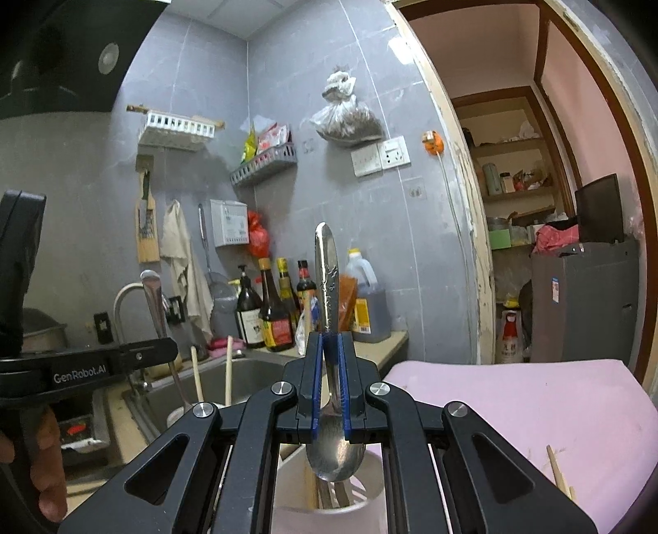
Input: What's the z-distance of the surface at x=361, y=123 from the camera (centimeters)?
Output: 60.4 centimeters
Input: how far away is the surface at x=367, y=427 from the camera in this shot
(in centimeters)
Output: 6.6 centimeters
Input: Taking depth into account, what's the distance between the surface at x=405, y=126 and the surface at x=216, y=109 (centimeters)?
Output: 76.0 centimeters
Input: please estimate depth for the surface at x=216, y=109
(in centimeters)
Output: 81.4 centimeters
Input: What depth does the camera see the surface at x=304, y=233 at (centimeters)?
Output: 85.4 centimeters
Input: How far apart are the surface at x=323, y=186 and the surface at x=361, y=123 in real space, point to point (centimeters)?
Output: 24.8 centimeters
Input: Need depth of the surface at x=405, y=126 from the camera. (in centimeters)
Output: 60.7 centimeters
